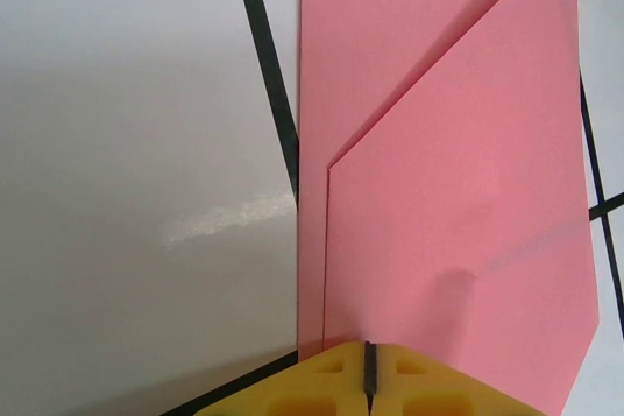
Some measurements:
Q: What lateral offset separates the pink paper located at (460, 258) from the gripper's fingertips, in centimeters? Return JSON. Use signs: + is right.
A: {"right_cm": 2.2}
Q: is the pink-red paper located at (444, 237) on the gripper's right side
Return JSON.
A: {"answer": true}
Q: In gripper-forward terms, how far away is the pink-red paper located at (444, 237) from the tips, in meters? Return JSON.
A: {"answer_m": 0.027}
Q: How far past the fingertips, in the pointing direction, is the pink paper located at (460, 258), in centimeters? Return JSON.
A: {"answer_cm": 2.7}
